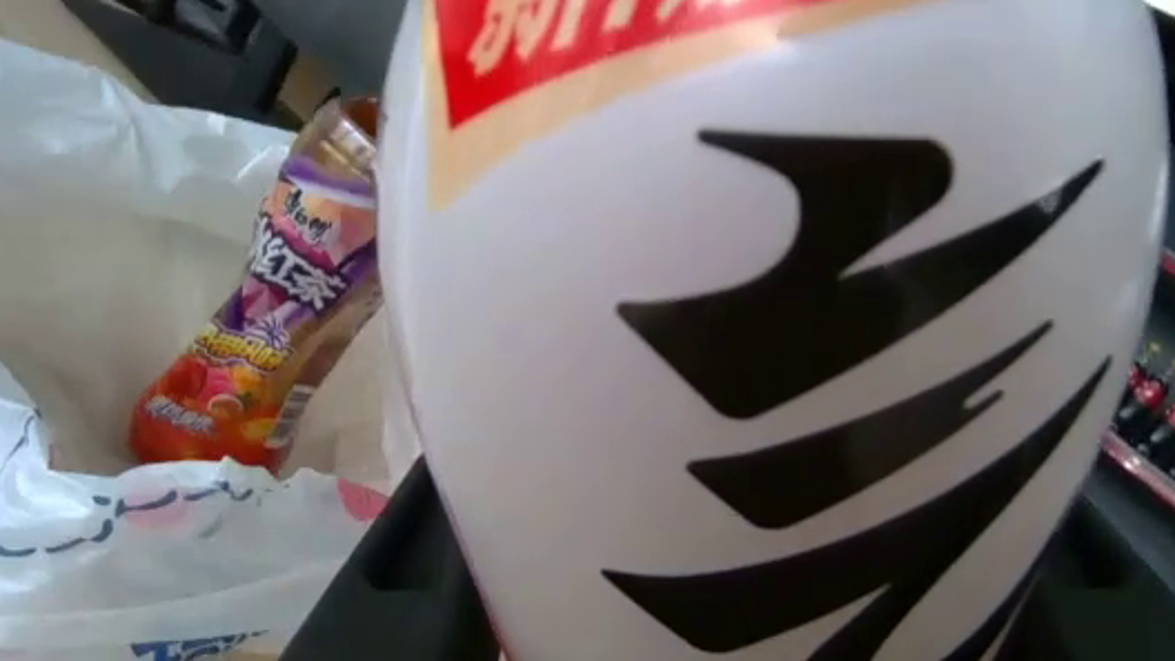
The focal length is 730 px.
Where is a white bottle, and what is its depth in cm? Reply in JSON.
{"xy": [771, 221], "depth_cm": 5.0}
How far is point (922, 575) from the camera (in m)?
0.065
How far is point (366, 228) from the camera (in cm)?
29.1
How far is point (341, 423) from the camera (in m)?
0.370
